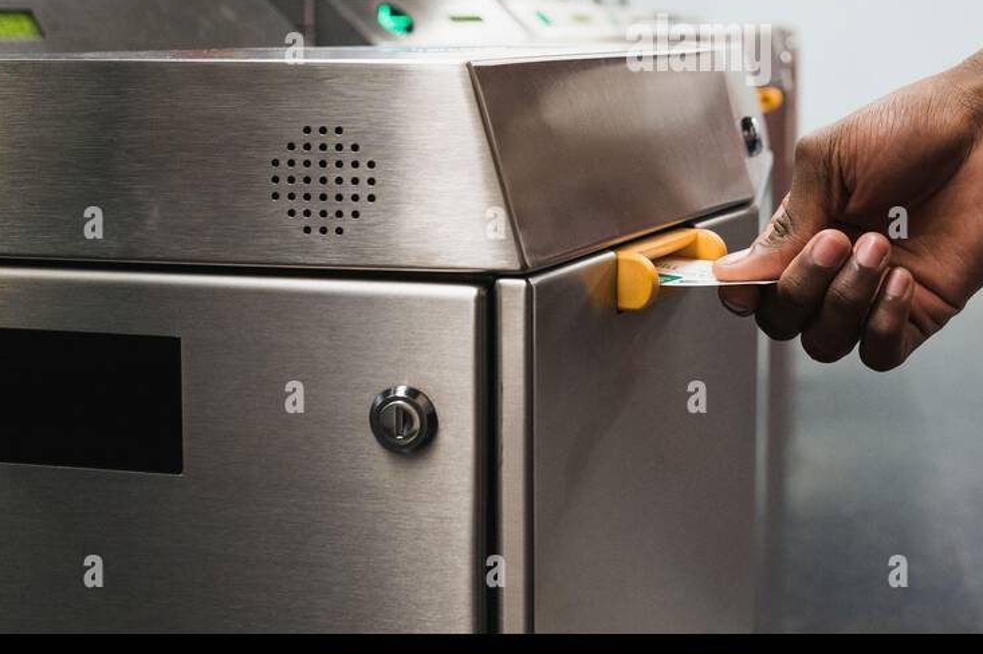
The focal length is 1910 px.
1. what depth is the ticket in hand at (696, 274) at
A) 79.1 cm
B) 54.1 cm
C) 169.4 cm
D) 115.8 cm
A
